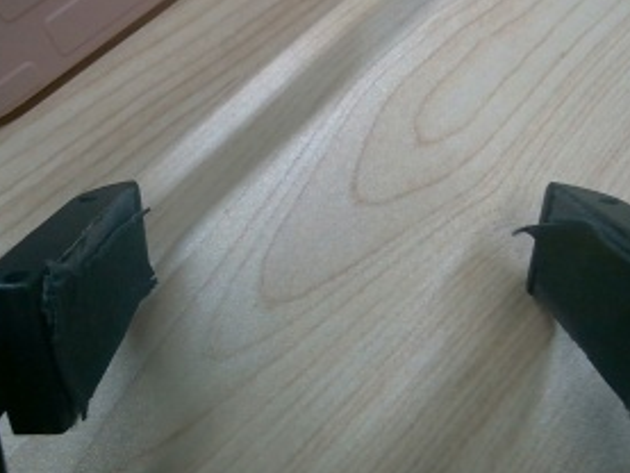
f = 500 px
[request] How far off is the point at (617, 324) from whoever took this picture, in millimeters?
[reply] 74 mm
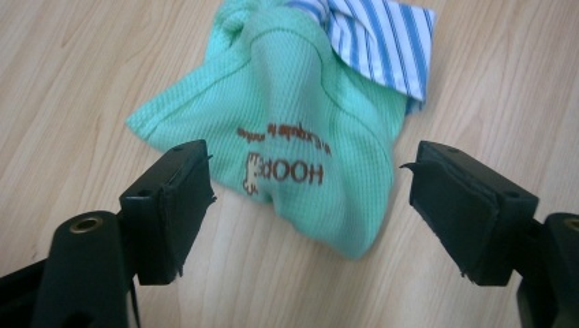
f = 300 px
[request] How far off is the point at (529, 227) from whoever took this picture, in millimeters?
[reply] 70 mm
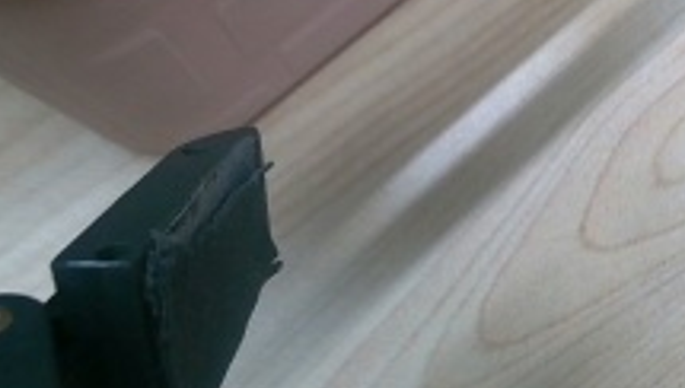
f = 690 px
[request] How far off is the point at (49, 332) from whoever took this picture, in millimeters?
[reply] 75 mm
